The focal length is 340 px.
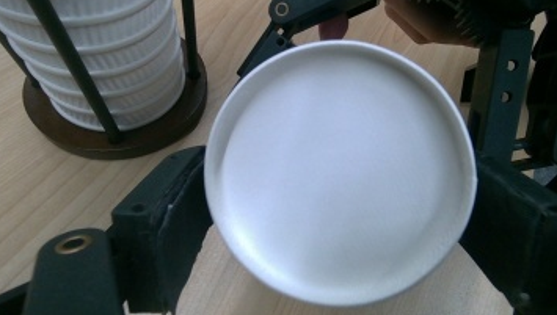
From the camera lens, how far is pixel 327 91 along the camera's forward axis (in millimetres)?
75

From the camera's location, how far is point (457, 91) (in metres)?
0.270

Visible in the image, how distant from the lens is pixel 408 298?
0.596 ft

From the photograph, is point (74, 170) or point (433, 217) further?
point (74, 170)

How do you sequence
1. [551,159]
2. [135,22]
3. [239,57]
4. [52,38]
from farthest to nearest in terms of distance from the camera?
[239,57], [135,22], [52,38], [551,159]

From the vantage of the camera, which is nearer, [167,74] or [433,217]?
[433,217]

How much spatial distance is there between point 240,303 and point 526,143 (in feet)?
0.467

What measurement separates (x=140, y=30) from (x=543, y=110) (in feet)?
0.540

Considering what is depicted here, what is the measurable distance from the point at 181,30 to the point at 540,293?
266 millimetres

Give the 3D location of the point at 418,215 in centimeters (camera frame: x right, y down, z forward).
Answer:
(3.1, 1.3, 7.5)

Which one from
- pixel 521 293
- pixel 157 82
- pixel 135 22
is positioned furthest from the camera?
pixel 157 82

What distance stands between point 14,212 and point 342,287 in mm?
184

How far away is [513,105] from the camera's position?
0.345ft

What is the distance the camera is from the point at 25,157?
0.646 feet

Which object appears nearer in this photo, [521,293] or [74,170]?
[521,293]

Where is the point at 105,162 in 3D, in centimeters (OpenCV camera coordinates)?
(-10.0, 0.3, 20.1)

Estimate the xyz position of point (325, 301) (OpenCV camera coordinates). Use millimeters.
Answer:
(10, 31, 74)

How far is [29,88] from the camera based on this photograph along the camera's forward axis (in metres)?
0.207

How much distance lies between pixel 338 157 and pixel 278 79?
0.072ft

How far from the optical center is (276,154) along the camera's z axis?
7.8 cm

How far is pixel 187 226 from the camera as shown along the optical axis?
0.267 feet

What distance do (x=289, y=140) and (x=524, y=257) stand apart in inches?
2.12

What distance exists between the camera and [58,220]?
0.597 feet
